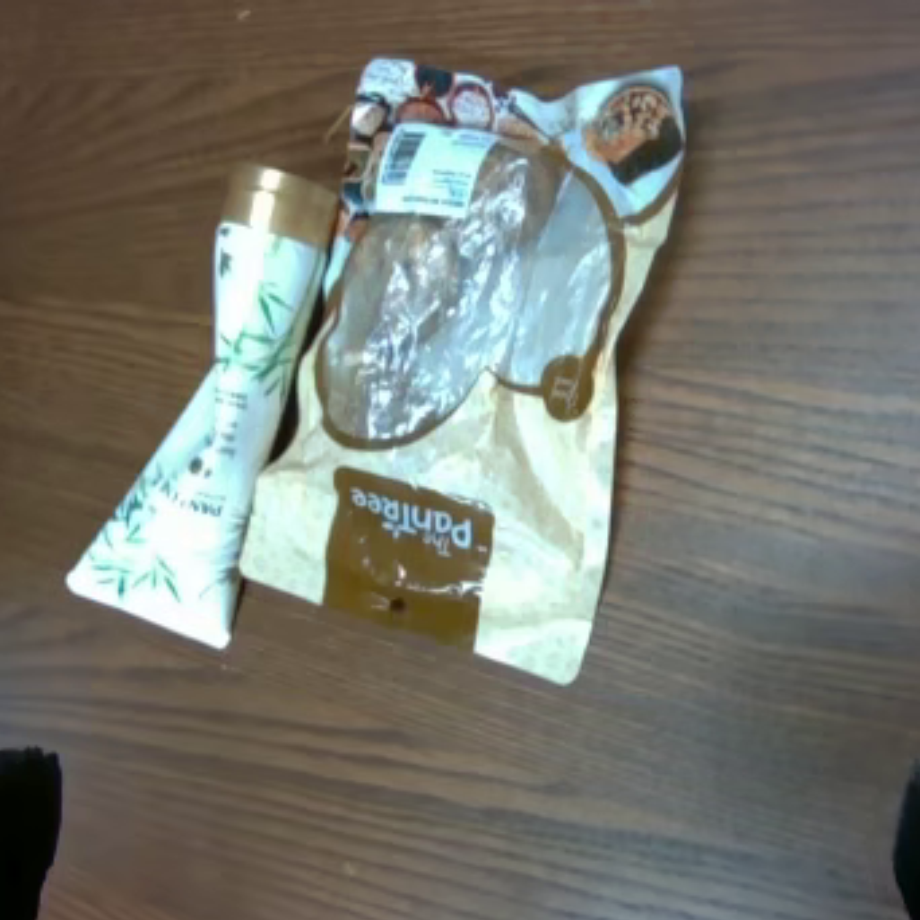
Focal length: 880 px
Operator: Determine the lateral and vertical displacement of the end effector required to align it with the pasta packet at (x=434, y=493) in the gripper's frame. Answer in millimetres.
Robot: left by 16 millimetres, down by 76 millimetres
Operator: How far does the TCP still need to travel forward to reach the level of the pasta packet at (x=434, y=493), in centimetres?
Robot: 23.8 centimetres
